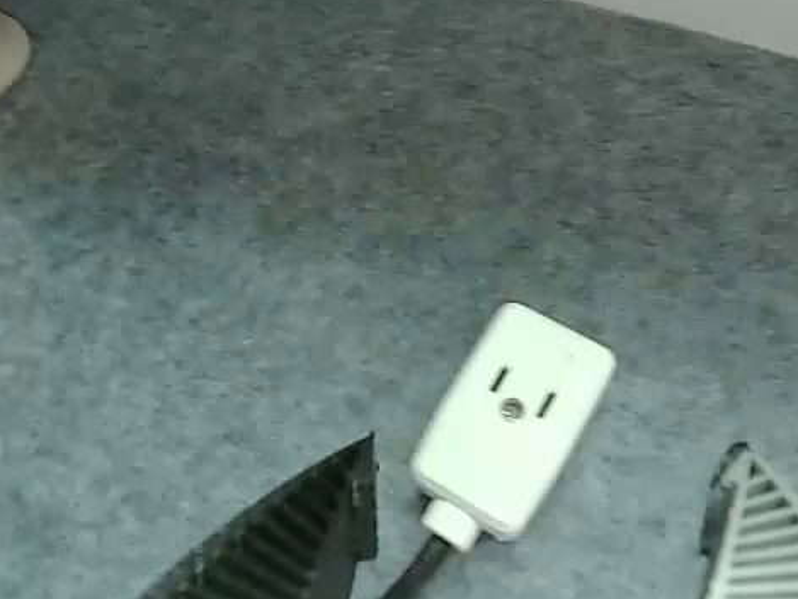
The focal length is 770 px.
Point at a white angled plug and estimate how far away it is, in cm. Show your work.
Position in the image: (513, 416)
Edges: (443, 537), (562, 327)
Apparent size = √((562 − 443)² + (537 − 327)²) = 241 px
True size ≈ 5.6 cm
Distance = focal length × true size / apparent size = 770 × 5.6 / 241 = 17.9 cm
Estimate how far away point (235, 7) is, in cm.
25.8
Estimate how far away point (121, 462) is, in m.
0.197
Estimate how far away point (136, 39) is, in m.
0.255
